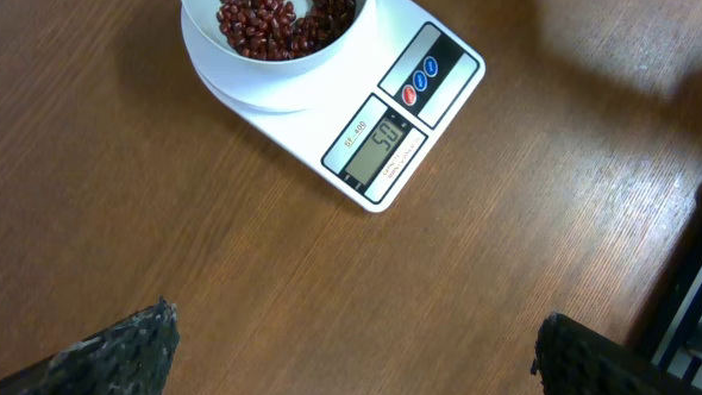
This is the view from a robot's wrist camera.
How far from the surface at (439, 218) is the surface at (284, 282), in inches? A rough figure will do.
5 inches
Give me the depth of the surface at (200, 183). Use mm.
311 millimeters
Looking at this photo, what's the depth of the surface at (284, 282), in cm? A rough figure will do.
30 centimeters
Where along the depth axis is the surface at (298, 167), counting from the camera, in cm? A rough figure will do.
31 centimeters
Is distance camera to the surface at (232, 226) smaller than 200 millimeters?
no
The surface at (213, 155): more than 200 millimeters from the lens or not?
yes
